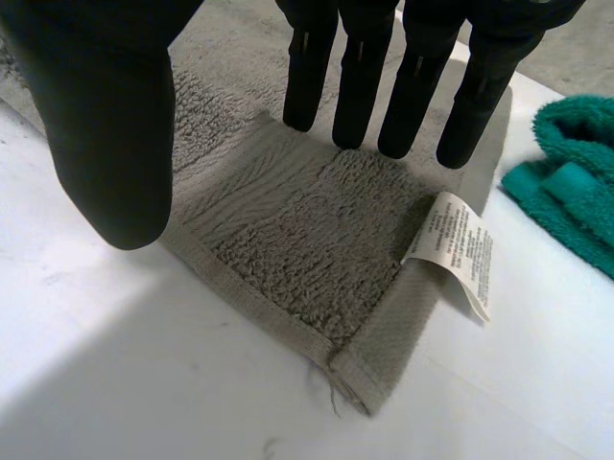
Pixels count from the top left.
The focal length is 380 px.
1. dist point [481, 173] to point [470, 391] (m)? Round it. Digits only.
0.14
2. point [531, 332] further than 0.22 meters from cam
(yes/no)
no
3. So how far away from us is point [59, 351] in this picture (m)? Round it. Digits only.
0.09
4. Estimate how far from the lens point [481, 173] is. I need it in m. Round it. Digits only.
0.22
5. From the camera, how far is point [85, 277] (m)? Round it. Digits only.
0.10
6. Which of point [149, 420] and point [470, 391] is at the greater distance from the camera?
point [470, 391]
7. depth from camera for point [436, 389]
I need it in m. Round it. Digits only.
0.12
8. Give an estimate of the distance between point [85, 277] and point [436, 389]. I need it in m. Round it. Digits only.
0.11
